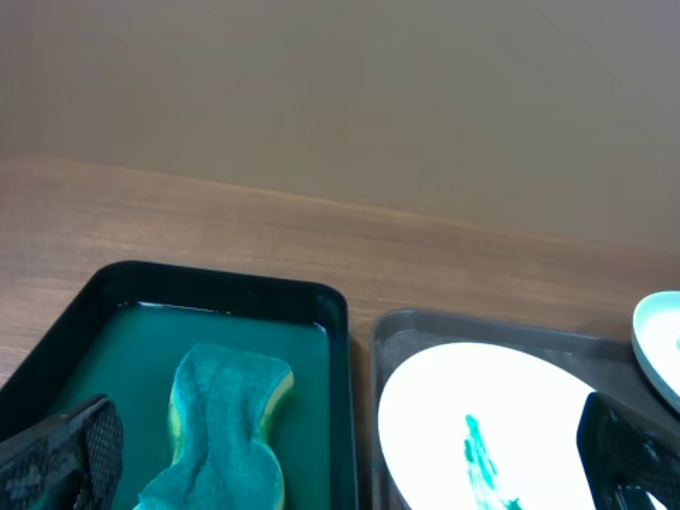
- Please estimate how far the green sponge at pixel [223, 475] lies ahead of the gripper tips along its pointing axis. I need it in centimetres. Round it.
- around 8 centimetres
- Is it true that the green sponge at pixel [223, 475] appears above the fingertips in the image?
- no
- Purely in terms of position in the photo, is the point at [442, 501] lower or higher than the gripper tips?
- lower
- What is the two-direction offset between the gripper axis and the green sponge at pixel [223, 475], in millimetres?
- left 62 millimetres; down 125 millimetres
